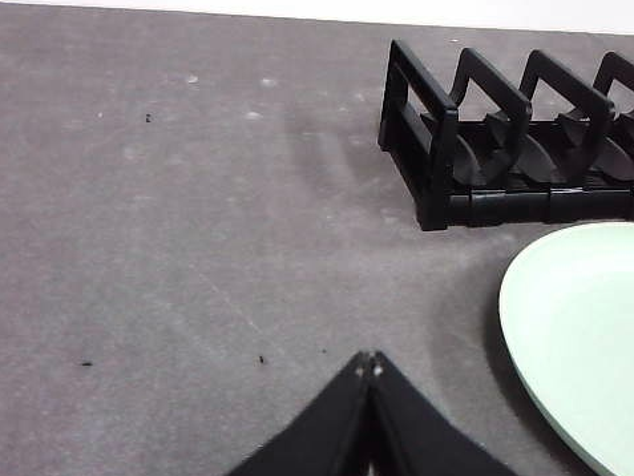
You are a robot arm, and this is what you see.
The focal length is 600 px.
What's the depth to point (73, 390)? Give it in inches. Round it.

Around 10 in.

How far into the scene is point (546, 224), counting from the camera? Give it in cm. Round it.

Around 38 cm.

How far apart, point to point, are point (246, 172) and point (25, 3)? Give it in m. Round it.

Around 0.41 m.

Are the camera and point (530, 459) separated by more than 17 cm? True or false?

True.

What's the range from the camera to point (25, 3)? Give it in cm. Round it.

Around 66 cm.

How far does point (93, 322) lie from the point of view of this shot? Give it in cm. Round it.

Around 28 cm.

